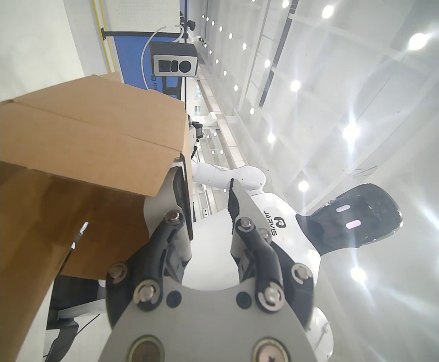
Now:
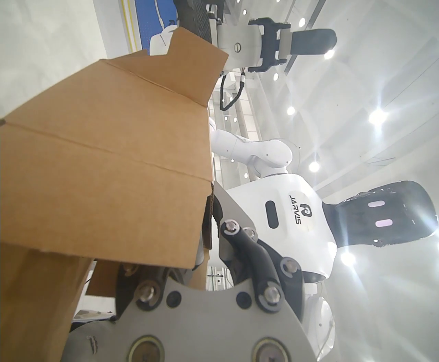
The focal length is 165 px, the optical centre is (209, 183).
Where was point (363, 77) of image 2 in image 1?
[329, 101]
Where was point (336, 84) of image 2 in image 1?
[306, 110]
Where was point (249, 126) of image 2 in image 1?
[236, 156]
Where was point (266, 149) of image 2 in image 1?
[241, 175]
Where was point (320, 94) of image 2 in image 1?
[294, 120]
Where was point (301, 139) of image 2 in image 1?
[286, 162]
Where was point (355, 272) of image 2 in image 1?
[366, 287]
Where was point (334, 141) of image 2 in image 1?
[316, 159]
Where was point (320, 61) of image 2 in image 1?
[289, 93]
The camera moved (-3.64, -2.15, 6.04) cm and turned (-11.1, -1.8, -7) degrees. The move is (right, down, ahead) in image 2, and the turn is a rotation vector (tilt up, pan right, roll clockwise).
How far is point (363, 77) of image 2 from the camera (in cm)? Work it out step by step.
In image 1: (329, 101)
Lens distortion: too large to triangulate
Estimated depth ~ 331.4 cm
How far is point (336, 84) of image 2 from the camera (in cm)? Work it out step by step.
In image 1: (306, 110)
Lens distortion: too large to triangulate
Estimated depth ~ 385.4 cm
